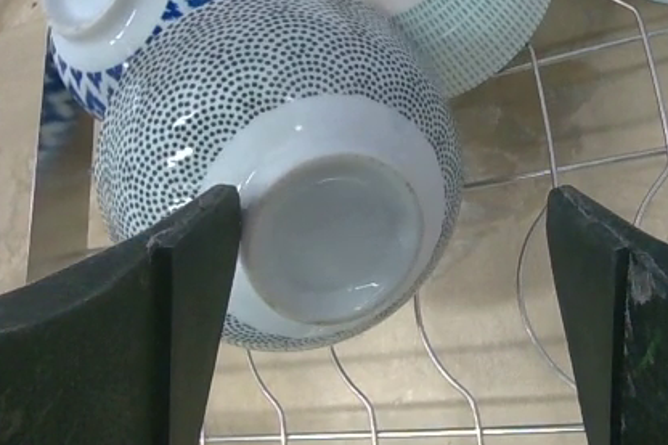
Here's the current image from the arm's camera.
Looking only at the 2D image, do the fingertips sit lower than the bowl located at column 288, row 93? Yes
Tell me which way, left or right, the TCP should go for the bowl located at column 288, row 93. Left
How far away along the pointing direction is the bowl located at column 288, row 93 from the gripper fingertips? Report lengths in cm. 2.5 cm
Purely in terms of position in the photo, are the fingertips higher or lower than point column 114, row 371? Higher
